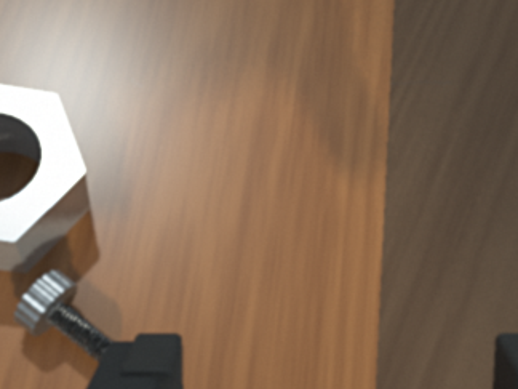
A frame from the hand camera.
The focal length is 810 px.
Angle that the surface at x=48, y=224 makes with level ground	90°
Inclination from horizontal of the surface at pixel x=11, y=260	90°
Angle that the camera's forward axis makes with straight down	26°
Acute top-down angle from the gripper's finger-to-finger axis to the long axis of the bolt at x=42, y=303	36°
